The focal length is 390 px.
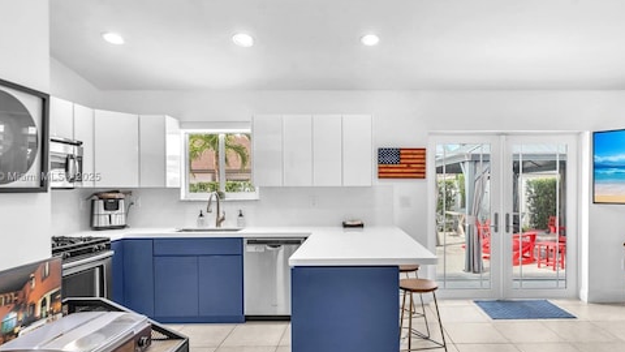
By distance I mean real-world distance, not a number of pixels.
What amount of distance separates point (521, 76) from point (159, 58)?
370 centimetres

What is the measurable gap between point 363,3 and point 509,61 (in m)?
1.73

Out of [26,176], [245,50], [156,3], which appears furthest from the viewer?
[245,50]

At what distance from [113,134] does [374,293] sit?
3.15 metres

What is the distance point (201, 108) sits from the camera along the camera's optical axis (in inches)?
185

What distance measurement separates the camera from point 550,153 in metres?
4.50

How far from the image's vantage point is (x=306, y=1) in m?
3.03

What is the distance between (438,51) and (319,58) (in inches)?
44.6

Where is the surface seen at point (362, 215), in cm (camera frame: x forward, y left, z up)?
(453, -59, -46)

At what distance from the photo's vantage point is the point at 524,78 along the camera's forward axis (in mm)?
4078

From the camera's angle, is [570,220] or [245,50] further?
[570,220]

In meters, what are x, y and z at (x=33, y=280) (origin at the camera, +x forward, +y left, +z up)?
(1.33, 0.87, -0.33)

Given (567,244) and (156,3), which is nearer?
(156,3)

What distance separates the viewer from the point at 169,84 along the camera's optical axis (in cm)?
454

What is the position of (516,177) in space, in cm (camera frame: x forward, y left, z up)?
(453, -246, -2)

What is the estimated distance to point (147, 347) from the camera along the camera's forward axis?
1364 millimetres

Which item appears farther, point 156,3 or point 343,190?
point 343,190

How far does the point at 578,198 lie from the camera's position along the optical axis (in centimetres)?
444

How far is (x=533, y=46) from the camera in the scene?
11.3 ft

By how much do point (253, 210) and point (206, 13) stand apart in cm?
221

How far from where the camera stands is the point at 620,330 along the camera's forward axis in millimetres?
3471

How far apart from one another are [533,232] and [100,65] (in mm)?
5107

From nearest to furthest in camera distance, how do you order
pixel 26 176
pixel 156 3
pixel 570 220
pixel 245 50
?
1. pixel 26 176
2. pixel 156 3
3. pixel 245 50
4. pixel 570 220
